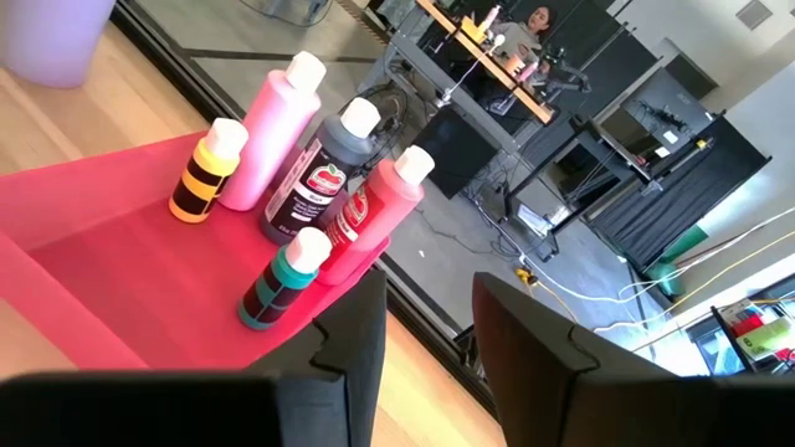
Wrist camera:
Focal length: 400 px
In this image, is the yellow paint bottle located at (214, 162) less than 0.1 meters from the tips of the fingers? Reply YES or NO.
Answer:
NO.
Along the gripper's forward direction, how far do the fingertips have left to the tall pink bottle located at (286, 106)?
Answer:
9.7 inches.
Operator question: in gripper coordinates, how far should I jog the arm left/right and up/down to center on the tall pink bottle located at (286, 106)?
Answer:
Left: 4.0 inches, up: 1.1 inches.
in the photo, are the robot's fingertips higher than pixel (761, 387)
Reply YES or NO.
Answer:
YES.
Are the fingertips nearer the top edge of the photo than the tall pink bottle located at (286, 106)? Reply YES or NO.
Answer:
NO.
